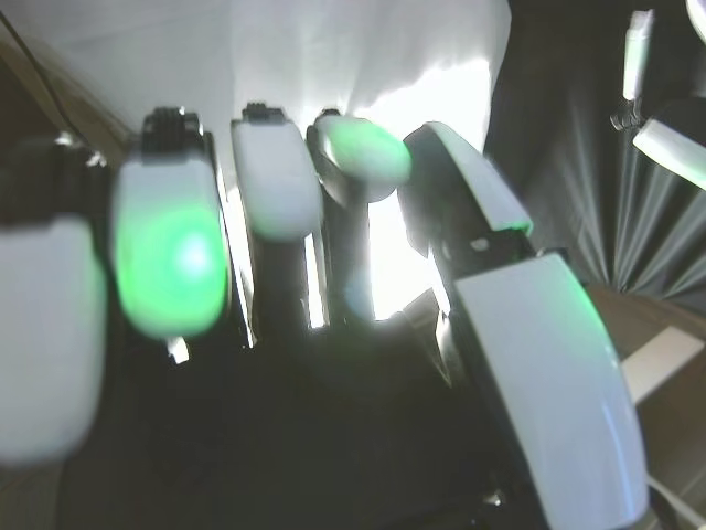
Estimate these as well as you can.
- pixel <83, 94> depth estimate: 0.193 meters
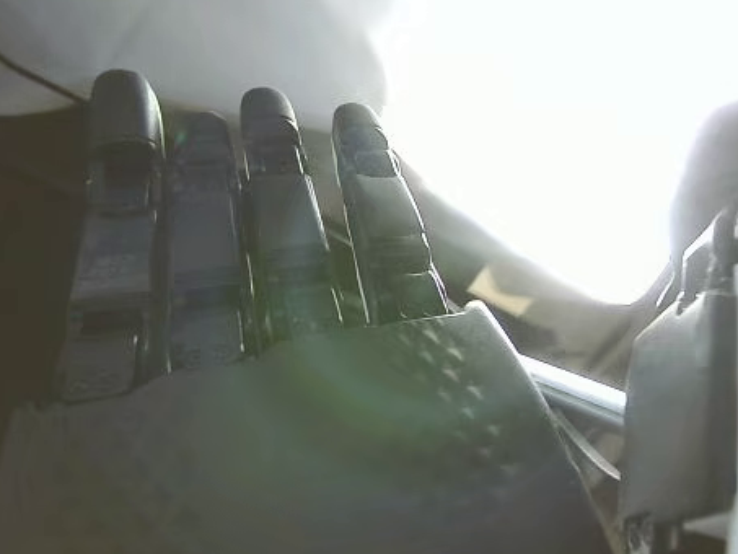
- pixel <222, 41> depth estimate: 0.225 meters
